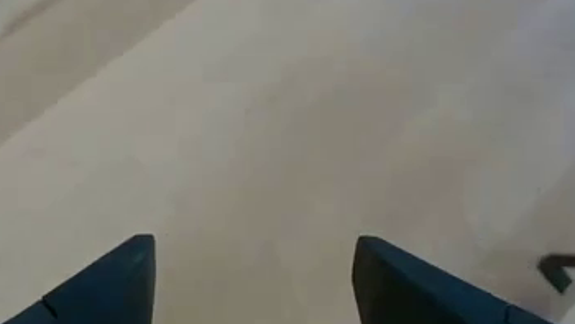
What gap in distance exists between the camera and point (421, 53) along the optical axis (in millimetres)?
359

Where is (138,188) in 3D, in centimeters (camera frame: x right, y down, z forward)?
(-8.4, 1.5, 29.2)

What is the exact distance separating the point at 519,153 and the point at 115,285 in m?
0.342

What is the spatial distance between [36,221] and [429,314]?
248mm

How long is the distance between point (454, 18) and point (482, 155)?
91 millimetres

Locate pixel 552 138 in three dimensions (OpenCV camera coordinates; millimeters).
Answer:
(172, -15, 379)

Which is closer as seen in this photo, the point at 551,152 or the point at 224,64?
the point at 224,64

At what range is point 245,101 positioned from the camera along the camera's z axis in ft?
1.044

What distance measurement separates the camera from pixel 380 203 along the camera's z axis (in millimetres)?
335

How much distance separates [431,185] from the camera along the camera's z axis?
13.67 inches

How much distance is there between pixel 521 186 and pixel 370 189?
0.343 feet

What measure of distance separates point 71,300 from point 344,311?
0.265m

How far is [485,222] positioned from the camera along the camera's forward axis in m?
0.355

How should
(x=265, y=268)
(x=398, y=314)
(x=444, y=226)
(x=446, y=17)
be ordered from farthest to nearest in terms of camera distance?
(x=446, y=17) > (x=444, y=226) > (x=265, y=268) > (x=398, y=314)

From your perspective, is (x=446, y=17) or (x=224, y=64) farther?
(x=446, y=17)

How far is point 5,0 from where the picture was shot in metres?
0.283

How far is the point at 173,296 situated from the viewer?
28.9 cm

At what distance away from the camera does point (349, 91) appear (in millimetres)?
339

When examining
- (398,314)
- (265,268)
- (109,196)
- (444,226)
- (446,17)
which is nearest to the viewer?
(398,314)

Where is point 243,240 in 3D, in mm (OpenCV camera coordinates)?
(-26, 46, 306)

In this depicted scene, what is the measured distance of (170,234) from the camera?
0.963 ft

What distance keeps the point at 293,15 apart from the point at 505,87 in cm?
14.9

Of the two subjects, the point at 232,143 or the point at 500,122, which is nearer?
the point at 232,143
